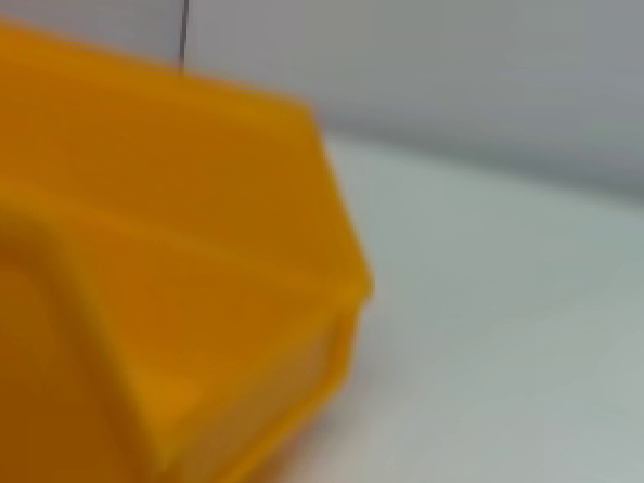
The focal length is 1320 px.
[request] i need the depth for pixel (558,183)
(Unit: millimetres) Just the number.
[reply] 815
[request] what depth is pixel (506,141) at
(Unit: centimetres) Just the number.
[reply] 81.5
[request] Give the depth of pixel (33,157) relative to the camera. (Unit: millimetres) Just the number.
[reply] 497
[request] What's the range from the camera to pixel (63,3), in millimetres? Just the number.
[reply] 695
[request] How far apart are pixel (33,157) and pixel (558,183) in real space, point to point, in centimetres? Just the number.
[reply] 40.6
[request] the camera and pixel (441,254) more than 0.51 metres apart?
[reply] Yes
